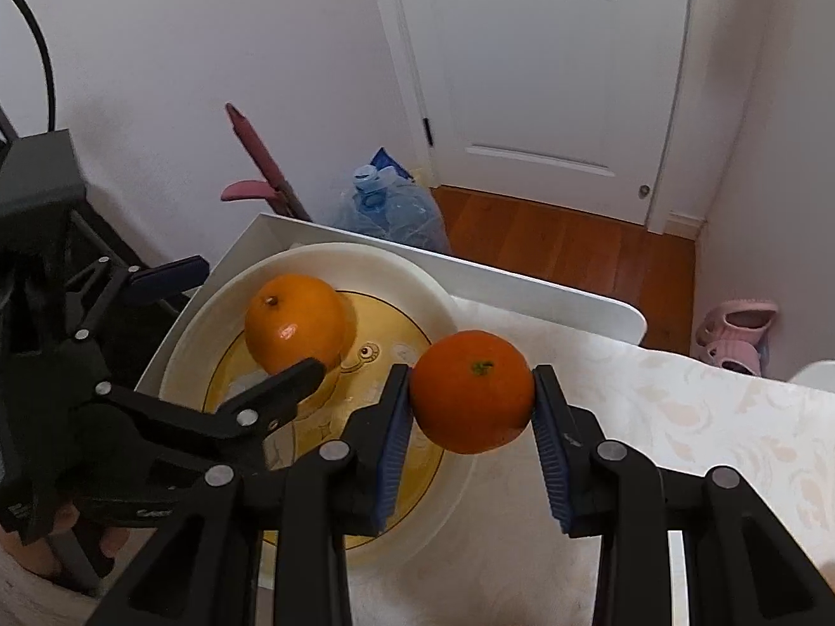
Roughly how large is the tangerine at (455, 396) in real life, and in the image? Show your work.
Physical size ≈ 3.5 cm
Opposite edges: (413, 411), (531, 372)
Size in the image = √((531 - 413)² + (411 - 372)²) = 124 px
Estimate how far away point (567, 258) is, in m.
1.188
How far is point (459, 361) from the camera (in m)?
0.104
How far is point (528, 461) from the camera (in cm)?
17.5
